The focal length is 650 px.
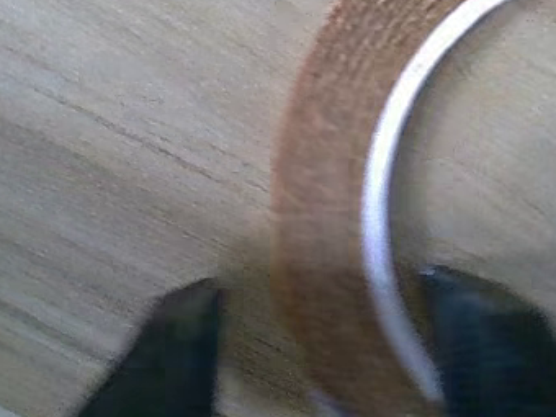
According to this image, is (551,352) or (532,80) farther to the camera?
(532,80)

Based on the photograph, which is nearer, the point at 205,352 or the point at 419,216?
the point at 205,352

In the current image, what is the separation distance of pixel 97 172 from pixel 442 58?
57 millimetres

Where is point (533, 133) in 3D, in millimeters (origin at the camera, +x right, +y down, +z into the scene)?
(40, -12, 104)

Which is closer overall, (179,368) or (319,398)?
(179,368)

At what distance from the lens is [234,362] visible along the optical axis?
0.344 feet

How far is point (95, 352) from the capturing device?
106 mm

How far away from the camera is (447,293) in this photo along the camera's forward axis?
84mm

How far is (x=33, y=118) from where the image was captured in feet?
0.341

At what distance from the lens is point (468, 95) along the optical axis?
102 millimetres

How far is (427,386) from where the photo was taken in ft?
0.316

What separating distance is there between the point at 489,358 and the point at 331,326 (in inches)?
1.12

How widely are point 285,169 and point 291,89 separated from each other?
0.013 meters

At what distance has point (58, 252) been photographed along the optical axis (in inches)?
4.13

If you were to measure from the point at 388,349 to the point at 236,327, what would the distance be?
25mm

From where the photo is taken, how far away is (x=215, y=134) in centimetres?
10.5

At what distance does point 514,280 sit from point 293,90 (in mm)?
47

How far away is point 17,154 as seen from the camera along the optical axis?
0.104 metres

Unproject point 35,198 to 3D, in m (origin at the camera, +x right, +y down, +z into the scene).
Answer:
(-0.040, -0.002, 0.105)

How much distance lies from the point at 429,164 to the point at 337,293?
0.025 meters

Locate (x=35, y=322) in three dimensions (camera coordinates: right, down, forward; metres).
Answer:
(-0.040, 0.019, 0.105)
